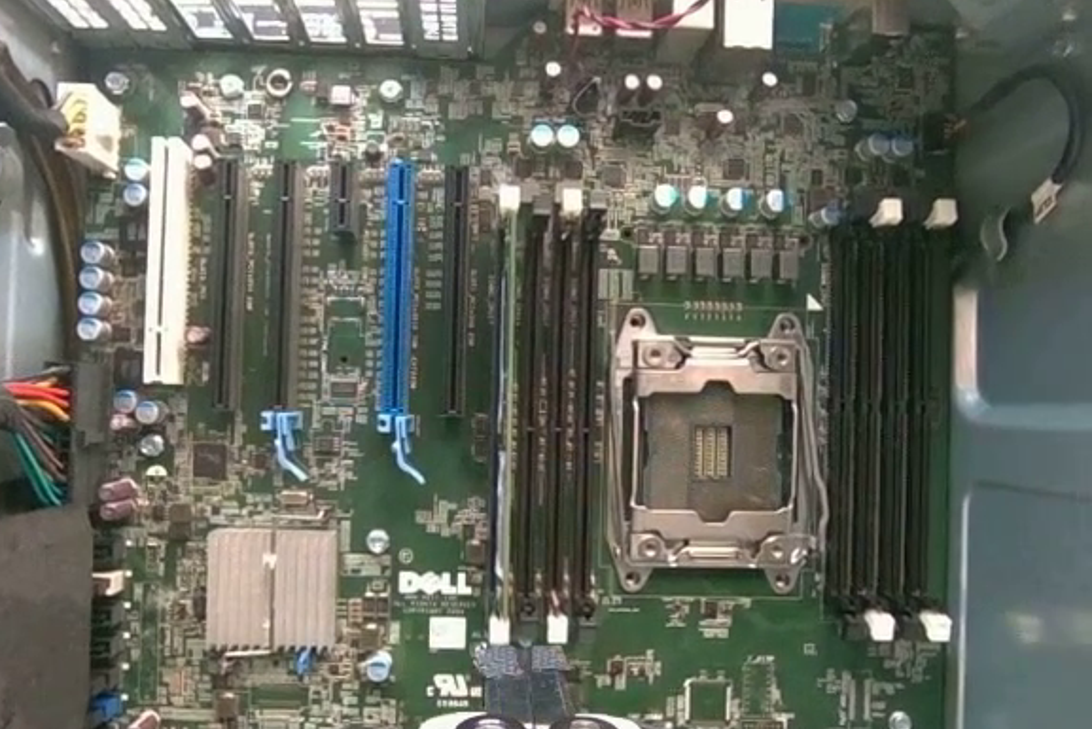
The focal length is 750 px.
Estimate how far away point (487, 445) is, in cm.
27.6
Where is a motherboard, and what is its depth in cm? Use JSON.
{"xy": [527, 360], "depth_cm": 27.6}
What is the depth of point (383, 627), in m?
0.274
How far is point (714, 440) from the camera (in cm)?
27.7
